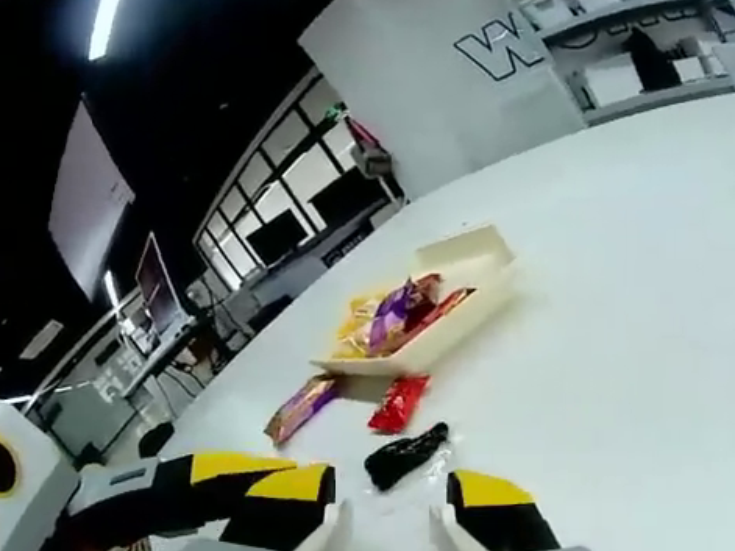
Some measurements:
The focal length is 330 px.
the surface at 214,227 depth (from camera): 5.52 m
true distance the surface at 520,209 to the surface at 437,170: 2.35 m
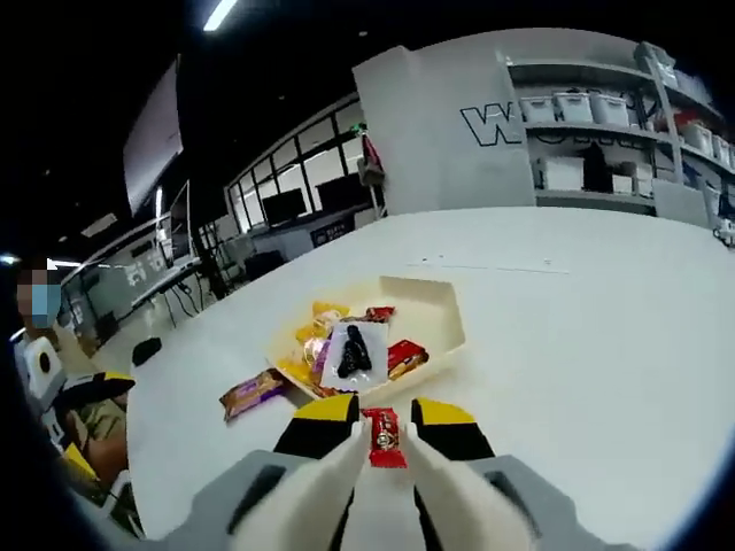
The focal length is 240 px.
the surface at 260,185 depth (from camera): 4.57 m
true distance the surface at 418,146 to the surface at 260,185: 3.96 m
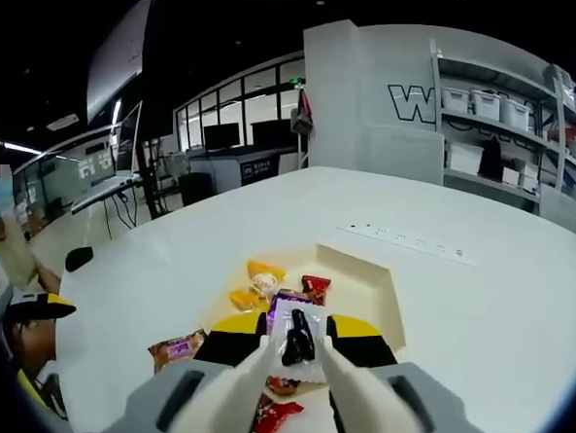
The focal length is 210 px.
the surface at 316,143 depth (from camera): 2.55 m
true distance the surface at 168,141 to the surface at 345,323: 5.91 m
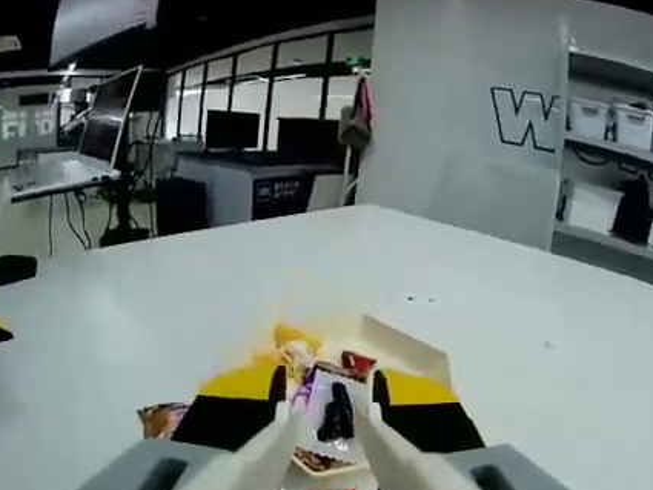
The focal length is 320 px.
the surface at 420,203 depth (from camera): 2.62 m
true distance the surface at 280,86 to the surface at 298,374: 4.38 m
